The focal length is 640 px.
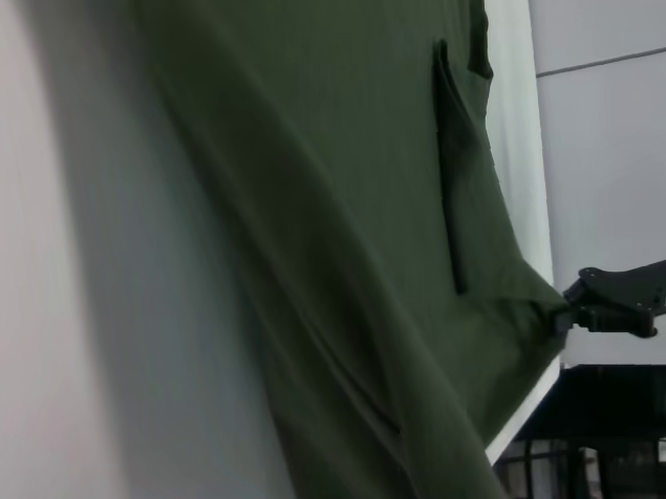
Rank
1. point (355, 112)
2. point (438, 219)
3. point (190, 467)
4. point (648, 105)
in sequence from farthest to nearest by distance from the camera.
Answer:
point (648, 105), point (438, 219), point (355, 112), point (190, 467)

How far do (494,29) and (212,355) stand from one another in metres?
0.54

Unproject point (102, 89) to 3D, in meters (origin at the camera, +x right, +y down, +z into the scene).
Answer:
(-0.066, -0.046, 0.185)

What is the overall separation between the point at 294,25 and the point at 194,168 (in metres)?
0.10

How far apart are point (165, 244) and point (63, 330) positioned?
45mm

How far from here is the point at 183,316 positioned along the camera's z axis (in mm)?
207

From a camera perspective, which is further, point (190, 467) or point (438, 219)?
point (438, 219)

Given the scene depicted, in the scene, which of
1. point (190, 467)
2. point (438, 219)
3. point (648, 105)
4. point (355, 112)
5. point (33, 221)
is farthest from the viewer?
point (648, 105)

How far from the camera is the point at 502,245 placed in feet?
1.64

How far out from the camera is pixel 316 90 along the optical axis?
11.80 inches

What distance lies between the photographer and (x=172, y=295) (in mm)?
203

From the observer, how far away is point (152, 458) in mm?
190

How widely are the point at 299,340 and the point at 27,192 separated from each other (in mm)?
122

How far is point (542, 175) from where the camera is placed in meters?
0.84

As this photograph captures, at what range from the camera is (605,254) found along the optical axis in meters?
0.83

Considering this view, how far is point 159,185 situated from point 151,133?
0.053 ft

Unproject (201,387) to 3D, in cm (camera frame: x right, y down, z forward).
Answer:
(-4.4, 4.6, 21.2)

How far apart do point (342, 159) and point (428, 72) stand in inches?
6.15

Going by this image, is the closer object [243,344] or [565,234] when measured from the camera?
[243,344]

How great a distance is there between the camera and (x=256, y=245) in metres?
0.24

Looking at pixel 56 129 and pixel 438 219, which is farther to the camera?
pixel 438 219

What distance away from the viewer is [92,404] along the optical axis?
172 mm

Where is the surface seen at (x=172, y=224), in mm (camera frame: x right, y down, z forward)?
(-52, -8, 206)
